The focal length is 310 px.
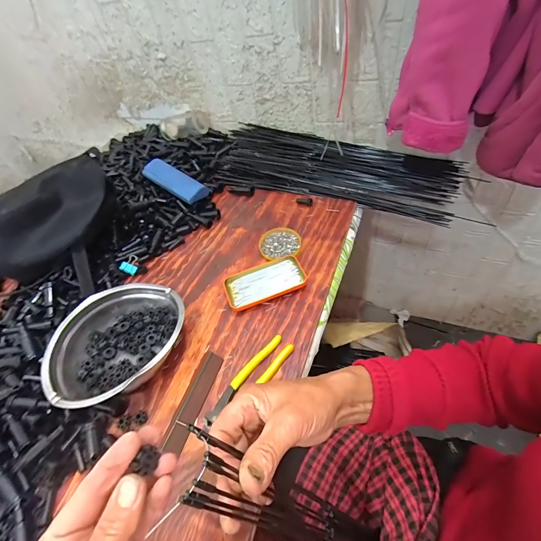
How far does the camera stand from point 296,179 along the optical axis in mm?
766

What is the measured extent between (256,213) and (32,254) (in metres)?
0.450

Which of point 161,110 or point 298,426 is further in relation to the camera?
point 161,110

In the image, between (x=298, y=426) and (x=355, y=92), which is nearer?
(x=298, y=426)

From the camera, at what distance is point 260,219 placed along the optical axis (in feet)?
2.360

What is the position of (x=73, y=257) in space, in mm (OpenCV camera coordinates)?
(-382, -25, 609)

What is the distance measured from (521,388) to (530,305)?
3.405 feet

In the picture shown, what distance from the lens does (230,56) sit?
2.596ft

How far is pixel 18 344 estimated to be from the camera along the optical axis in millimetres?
529

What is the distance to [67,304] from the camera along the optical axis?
58.6cm

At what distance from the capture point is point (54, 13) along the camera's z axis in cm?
87.9

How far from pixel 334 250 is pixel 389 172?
271mm

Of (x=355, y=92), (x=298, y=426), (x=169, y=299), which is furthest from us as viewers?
(x=355, y=92)

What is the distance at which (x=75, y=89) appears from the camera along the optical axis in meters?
1.065

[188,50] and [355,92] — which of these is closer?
[355,92]

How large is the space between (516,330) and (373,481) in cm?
111.1

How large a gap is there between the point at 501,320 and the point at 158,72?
4.882ft

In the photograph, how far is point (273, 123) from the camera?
888mm

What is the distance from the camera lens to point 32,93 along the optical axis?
116.2cm

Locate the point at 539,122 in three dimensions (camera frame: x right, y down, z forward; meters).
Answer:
(0.452, -0.249, 0.527)

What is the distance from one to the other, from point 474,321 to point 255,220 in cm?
108.0

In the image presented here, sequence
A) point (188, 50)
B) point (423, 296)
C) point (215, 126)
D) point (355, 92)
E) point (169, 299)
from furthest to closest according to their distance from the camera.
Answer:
point (423, 296) → point (215, 126) → point (188, 50) → point (355, 92) → point (169, 299)

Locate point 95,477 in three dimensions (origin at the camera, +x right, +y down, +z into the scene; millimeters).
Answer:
(-116, 136, 207)
